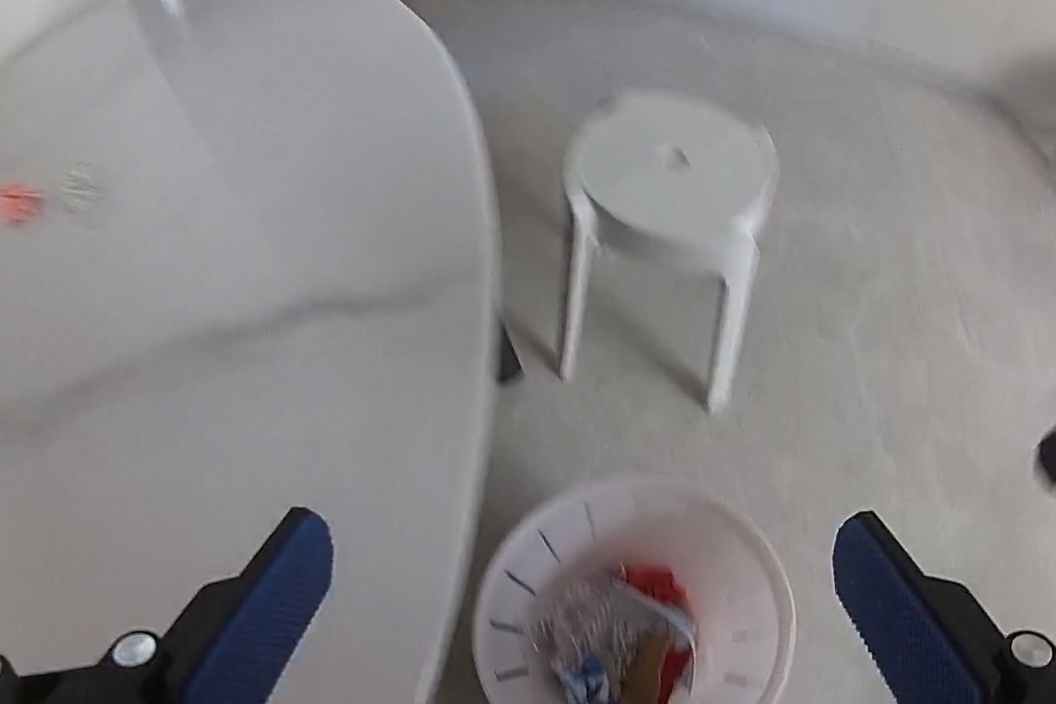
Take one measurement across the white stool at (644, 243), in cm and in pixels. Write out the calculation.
Physical size ≈ 24.4 cm
Edges: (572, 228), (758, 267)
Size in pixels = √((758 - 572)² + (267 - 228)²) = 190 px
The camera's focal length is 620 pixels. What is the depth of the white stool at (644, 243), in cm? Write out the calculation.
Distance from the camera = focal length × physical size / size in pixels = 620 × 24.4 / 190 = 79.6 cm
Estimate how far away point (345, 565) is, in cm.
25.2
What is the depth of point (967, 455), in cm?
100.6
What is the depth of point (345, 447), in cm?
27.9
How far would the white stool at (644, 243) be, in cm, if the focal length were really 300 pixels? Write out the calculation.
Distance from the camera = focal length × physical size / size in pixels = 300 × 24.4 / 190 = 38.5 cm
